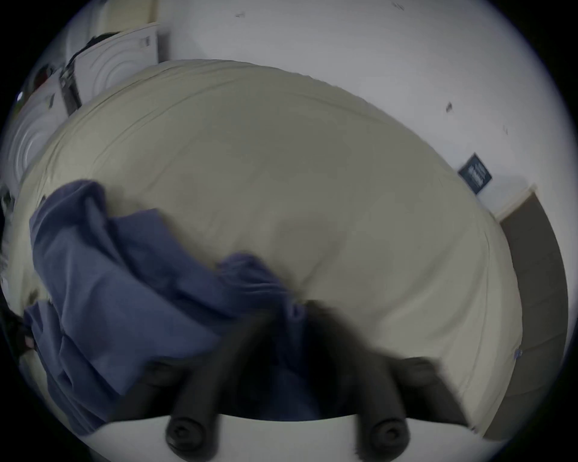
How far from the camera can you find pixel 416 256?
16.8cm

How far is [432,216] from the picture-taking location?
234mm

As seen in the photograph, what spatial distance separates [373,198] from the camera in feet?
0.613

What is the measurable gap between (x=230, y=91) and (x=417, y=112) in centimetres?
68.3

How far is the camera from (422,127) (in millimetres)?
467

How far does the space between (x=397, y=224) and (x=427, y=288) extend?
0.086 m

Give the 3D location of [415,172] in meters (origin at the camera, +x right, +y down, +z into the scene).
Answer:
(0.282, -0.131, 0.300)

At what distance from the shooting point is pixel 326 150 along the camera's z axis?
0.676 ft

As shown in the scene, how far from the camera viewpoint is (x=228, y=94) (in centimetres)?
22.9

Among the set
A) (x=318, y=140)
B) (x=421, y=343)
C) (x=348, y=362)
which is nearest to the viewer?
(x=348, y=362)

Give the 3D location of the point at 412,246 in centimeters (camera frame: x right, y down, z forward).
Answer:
(15.0, 1.9, 17.3)

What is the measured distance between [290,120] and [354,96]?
537 millimetres

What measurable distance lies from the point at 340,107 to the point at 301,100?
0.434ft

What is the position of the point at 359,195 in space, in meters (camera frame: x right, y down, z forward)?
(0.080, -0.040, 0.181)

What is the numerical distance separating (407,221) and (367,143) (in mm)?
173

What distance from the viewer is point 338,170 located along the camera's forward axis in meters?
0.193

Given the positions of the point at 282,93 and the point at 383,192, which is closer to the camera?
the point at 383,192

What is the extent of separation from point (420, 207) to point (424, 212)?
1.1 cm

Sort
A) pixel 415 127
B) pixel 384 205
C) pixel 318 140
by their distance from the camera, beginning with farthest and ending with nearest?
1. pixel 415 127
2. pixel 318 140
3. pixel 384 205

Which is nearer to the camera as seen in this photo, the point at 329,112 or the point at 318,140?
the point at 318,140

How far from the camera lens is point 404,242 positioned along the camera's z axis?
0.564 feet

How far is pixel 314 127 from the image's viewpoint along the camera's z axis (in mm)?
232

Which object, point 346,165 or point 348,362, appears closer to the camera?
point 348,362
